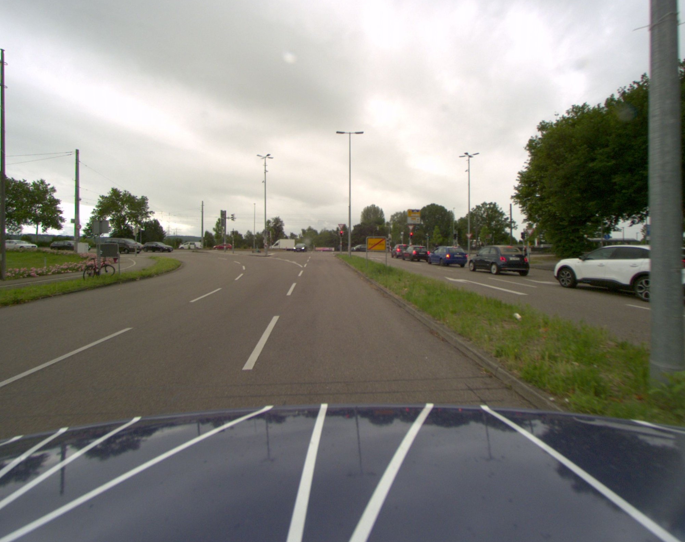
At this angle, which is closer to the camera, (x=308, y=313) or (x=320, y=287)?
(x=308, y=313)

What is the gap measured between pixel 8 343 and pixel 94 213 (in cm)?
8394

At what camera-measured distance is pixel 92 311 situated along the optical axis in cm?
849

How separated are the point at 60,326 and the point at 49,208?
89.8 metres

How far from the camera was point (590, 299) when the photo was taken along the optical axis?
31.6 ft

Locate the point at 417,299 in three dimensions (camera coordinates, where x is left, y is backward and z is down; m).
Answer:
(-1.83, -7.96, 0.68)

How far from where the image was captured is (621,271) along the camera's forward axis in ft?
30.3

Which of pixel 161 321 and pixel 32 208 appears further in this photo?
pixel 32 208

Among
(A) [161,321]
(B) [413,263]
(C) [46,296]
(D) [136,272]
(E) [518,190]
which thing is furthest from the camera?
(E) [518,190]

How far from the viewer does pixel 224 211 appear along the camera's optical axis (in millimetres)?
45572

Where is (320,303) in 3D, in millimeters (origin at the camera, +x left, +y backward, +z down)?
(675, -9035, 907)

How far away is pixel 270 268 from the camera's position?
21992mm

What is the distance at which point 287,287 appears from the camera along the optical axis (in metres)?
12.5

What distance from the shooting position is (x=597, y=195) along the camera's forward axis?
20.9 meters

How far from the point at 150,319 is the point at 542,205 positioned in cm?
4246

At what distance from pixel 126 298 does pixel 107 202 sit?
251ft

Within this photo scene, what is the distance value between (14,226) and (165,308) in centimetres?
10036

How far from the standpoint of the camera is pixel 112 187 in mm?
71648

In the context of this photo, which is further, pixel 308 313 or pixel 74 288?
pixel 74 288

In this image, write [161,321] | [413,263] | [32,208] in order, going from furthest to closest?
[32,208], [413,263], [161,321]

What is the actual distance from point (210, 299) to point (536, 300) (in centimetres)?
976

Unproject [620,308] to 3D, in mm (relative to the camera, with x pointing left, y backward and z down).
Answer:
(-6864, -8270, 904)

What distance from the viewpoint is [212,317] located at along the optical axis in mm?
7507
